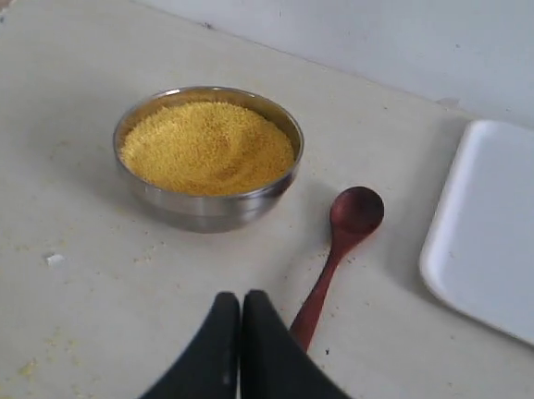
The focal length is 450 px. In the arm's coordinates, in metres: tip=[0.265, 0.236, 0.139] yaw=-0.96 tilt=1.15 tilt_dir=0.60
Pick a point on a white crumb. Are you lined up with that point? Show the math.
White crumb: pixel (53, 259)
Where the gripper would land if lowered straight down: below the image
Gap right in the image ≈ -0.128 m
Gap up in the image ≈ 0.138 m
Image right, in the arm's axes = (cos(yaw), sin(yaw)) = (cos(-0.96), sin(-0.96)) = (0.574, -0.819)
Image up, in the arm's axes = (-sin(yaw), cos(yaw)) = (0.819, 0.574)
Move = gap right × image right + gap up × image up = -0.128 × (0.574, -0.819) + 0.138 × (0.819, 0.574) = (0.040, 0.184) m
New position = tip + move = (0.265, 0.236) + (0.040, 0.184) = (0.305, 0.420) m
Distance to move = √(0.040² + 0.184²) = 0.188 m
Lined up (within 0.02 m)? 0.188 ≥ 0.02, so no
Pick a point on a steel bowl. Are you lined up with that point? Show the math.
Steel bowl: pixel (208, 205)
Where the gripper would land if lowered straight down: below the image
Gap right in the image ≈ -0.019 m
Gap up in the image ≈ 0.142 m
Image right, in the arm's axes = (cos(yaw), sin(yaw)) = (cos(-0.96), sin(-0.96)) = (0.574, -0.819)
Image up, in the arm's axes = (-sin(yaw), cos(yaw)) = (0.819, 0.574)
Move = gap right × image right + gap up × image up = -0.019 × (0.574, -0.819) + 0.142 × (0.819, 0.574) = (0.105, 0.097) m
New position = tip + move = (0.265, 0.236) + (0.105, 0.097) = (0.370, 0.333) m
Distance to move = √(0.105² + 0.097²) = 0.143 m
Lined up (within 0.02 m)? 0.143 ≥ 0.02, so no
